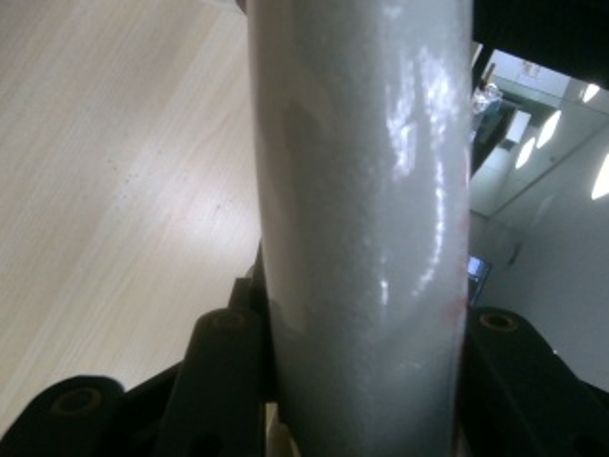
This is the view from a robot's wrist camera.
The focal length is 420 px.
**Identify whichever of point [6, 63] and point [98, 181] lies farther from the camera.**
point [98, 181]

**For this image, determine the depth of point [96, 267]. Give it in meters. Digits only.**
0.242

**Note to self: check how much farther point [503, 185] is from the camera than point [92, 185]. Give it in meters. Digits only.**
3.424

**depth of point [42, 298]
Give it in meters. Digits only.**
0.213

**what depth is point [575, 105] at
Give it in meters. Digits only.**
3.369

